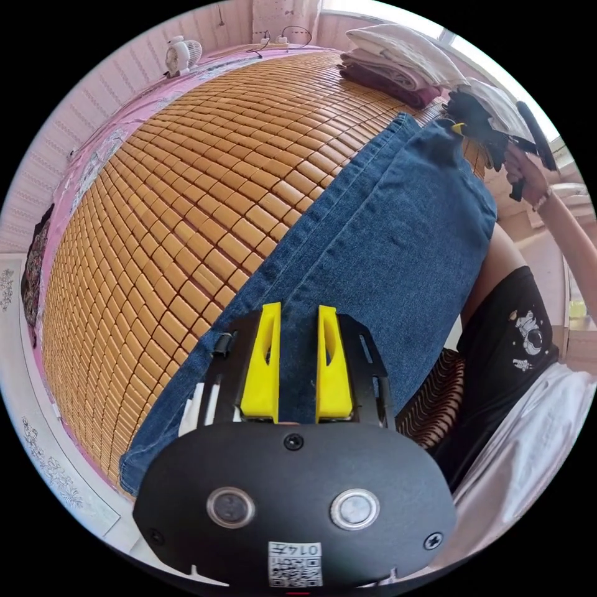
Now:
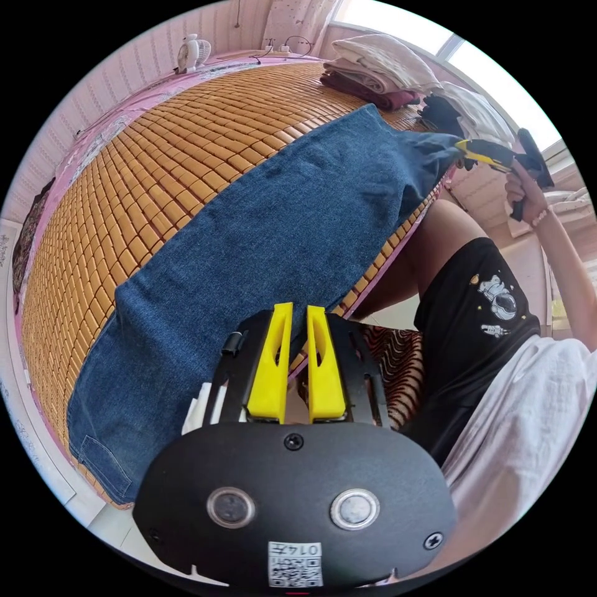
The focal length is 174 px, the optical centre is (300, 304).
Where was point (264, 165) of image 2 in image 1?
[321, 197]
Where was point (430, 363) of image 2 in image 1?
[468, 388]
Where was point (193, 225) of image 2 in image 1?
[253, 287]
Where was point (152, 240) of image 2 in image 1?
[197, 300]
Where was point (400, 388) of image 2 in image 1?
[443, 409]
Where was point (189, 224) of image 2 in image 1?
[246, 285]
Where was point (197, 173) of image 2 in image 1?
[234, 207]
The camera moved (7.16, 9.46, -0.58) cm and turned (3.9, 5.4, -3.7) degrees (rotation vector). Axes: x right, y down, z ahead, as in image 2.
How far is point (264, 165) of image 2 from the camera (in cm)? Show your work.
Match in image 1: (321, 197)
Lens distortion: too large to triangulate
Depth: about 21.9 cm
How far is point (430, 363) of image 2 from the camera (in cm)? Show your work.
Match in image 1: (468, 388)
Lens distortion: too large to triangulate
Depth: about 22.8 cm
